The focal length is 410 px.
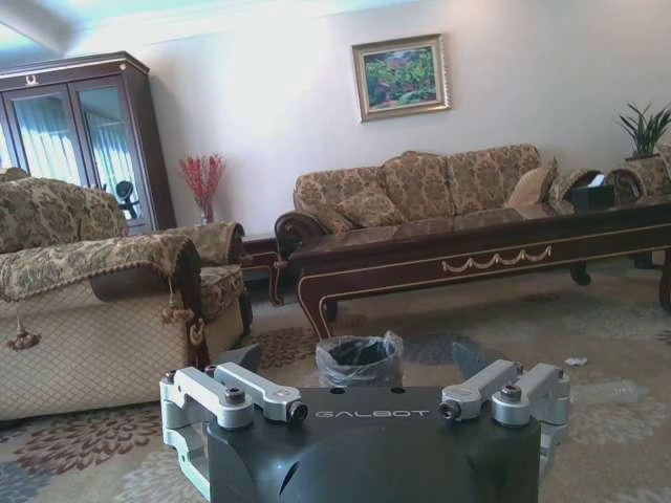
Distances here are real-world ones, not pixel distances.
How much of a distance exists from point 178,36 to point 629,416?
156.32 inches

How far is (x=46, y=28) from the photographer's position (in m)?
3.313

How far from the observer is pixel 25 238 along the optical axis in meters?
1.522

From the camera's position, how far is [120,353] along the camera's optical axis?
4.953 ft

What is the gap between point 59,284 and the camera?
4.341 feet

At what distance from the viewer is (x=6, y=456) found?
4.483 ft

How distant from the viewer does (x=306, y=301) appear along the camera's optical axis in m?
1.693

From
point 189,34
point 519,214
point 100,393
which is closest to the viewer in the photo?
point 100,393

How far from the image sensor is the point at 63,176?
126.46 inches

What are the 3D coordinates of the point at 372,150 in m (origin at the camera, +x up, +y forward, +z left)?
(0.942, 3.625, -0.304)

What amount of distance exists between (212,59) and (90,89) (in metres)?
0.995

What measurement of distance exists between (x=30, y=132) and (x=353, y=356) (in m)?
3.423

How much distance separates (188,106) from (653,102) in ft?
13.277

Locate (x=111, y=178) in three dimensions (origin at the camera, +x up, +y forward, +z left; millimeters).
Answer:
(635, 3293, 1819)

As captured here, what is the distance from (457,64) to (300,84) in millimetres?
1364

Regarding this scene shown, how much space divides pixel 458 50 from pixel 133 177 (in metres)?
2.905

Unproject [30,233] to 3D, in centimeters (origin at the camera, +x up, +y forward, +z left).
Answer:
(9.3, 155.7, 117.0)

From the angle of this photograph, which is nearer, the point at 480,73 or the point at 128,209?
the point at 128,209

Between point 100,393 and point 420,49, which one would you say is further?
point 420,49

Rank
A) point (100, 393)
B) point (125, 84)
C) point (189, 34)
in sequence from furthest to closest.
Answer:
point (189, 34), point (125, 84), point (100, 393)

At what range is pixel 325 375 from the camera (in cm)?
112.3

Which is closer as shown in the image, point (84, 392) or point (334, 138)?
point (84, 392)

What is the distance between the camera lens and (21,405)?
59.42 inches
